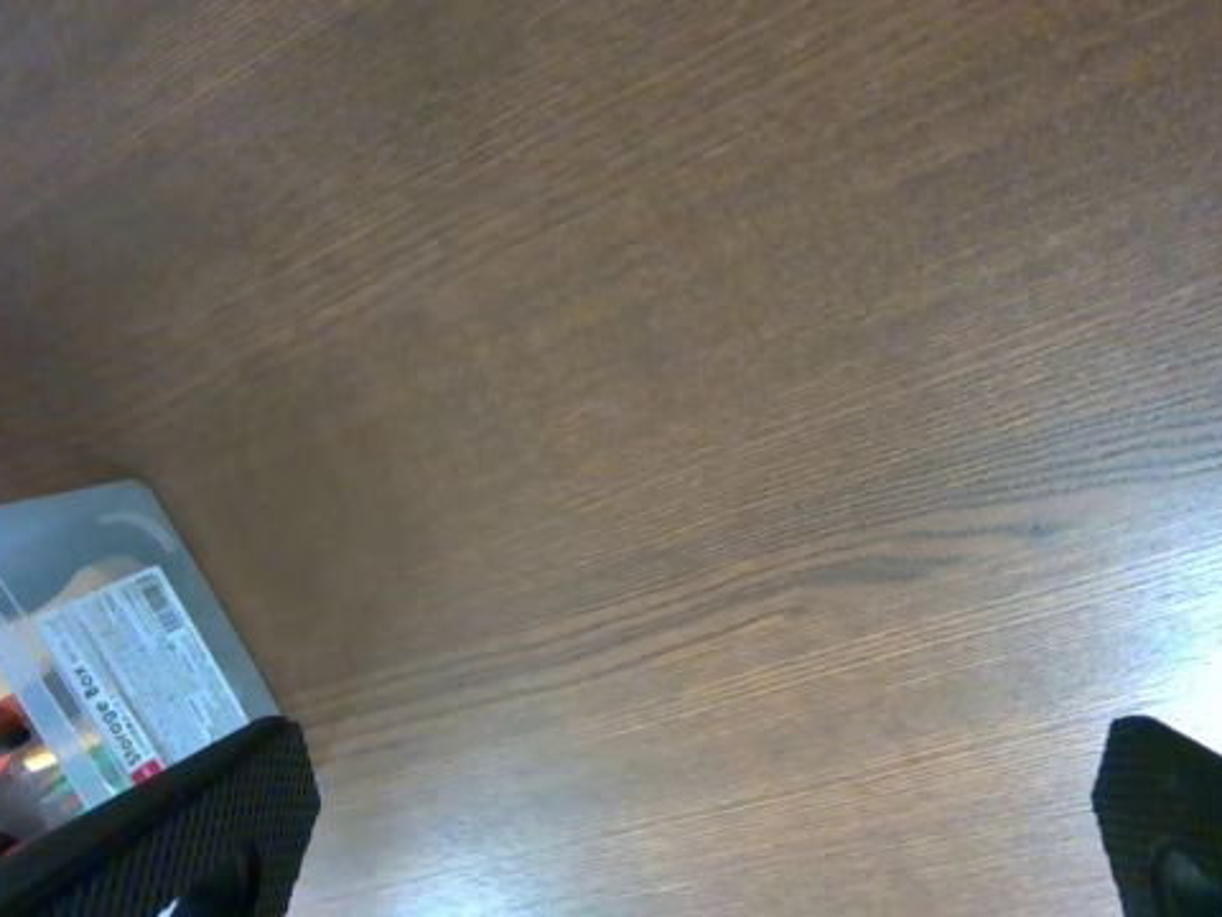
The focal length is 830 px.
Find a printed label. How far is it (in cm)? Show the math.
Pixel: (138, 671)
Edges: (83, 702), (198, 636)
Size in the image = √((198 − 83)² + (702 − 636)²) = 133 px
Real size ≈ 5.4 cm
Depth = focal length × real size ÷ size in the image = 830 × 5.4 ÷ 133 = 33.7 cm
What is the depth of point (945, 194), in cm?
27.8
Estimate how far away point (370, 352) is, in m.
0.335
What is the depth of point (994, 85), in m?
0.268
